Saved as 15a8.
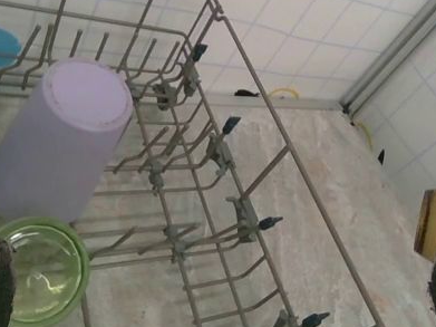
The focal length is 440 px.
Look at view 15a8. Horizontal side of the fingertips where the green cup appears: left
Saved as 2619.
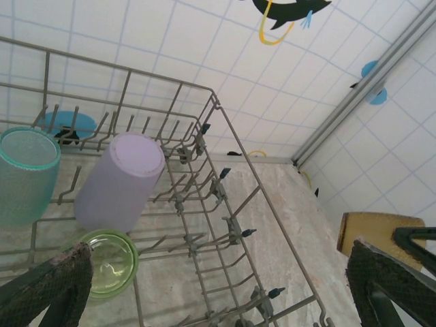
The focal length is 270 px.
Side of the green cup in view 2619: left.
